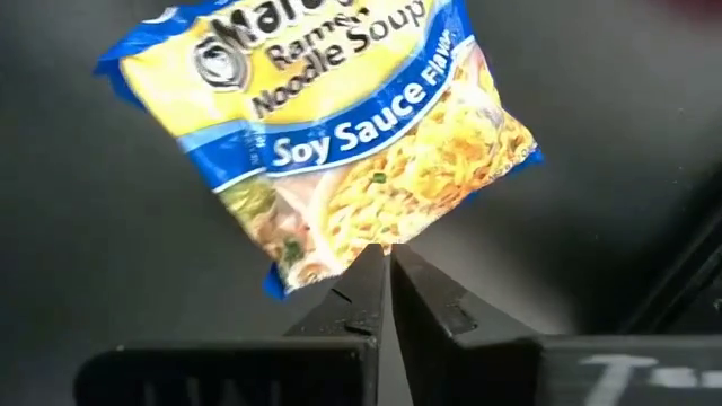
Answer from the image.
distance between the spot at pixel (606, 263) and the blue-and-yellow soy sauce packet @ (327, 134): 0.167 m
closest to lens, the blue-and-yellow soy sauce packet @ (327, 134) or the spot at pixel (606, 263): The blue-and-yellow soy sauce packet @ (327, 134)
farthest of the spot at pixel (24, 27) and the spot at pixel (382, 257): The spot at pixel (24, 27)
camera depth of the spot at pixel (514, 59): 0.172 m
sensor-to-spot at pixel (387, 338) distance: 0.196 m
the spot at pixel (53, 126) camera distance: 0.165 m
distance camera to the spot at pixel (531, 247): 0.192 m
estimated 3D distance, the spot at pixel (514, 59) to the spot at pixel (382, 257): 0.131 m
